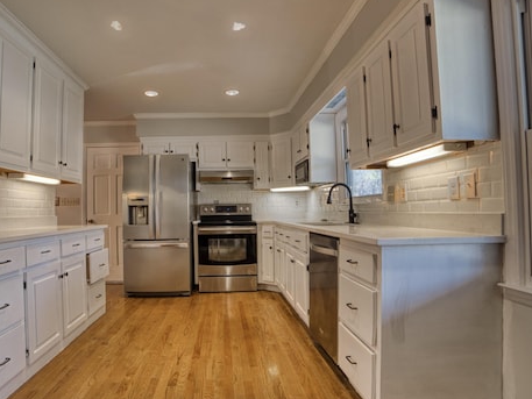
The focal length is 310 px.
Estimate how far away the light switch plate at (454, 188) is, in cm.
170.7
